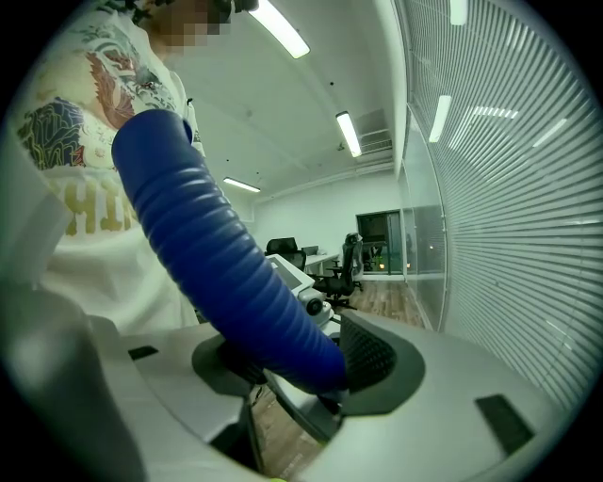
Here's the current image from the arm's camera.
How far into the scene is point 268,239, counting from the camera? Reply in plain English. Seen from the camera, point 268,239 lies at a depth of 5.37 m.
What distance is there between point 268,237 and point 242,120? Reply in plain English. The actual distance between point 268,237 and point 242,120 is close to 3.91 m.
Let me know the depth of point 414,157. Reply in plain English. Along the camera's viewing axis, point 414,157 is 1.38 m out.
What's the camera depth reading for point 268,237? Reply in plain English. The depth at point 268,237 is 5.37 m.
